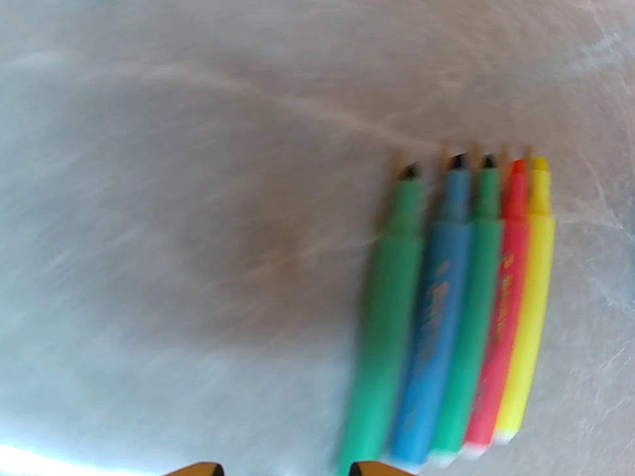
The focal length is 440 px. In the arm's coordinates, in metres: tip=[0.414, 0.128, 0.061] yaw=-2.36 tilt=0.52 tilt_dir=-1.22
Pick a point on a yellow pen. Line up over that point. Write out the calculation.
Yellow pen: at (540, 221)
Where the gripper would land: (245, 394)
Error right in the picture ~ 0.114 m
Error up in the picture ~ 0.060 m
Picture right, in the arm's axes = (cos(yaw), sin(yaw)) = (cos(-2.36), sin(-2.36)) = (-0.710, -0.704)
Picture up, in the arm's axes = (-sin(yaw), cos(yaw)) = (0.704, -0.710)
Move = error right * picture right + error up * picture up = 0.114 * (-0.710, -0.704) + 0.060 * (0.704, -0.710) = (-0.039, -0.123) m
Goal = tip + move = (0.414, 0.128) + (-0.039, -0.123) = (0.375, 0.005) m
Length of the move = sqrt((-0.039)**2 + (-0.123)**2) = 0.129 m
Lined up to begin with (within 0.02 m)? 0.129 >= 0.02, so no
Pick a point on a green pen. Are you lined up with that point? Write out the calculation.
Green pen: at (397, 258)
Where the gripper would land: (245, 394)
Error right in the picture ~ 0.047 m
Error up in the picture ~ 0.046 m
Picture right, in the arm's axes = (cos(yaw), sin(yaw)) = (cos(-2.36), sin(-2.36)) = (-0.710, -0.704)
Picture up, in the arm's axes = (-sin(yaw), cos(yaw)) = (0.704, -0.710)
Move = error right * picture right + error up * picture up = 0.047 * (-0.710, -0.704) + 0.046 * (0.704, -0.710) = (-0.001, -0.066) m
Goal = tip + move = (0.414, 0.128) + (-0.001, -0.066) = (0.413, 0.062) m
Length of the move = sqrt((-0.001)**2 + (-0.066)**2) = 0.066 m
Lined up (within 0.02 m)? 0.066 >= 0.02, so no
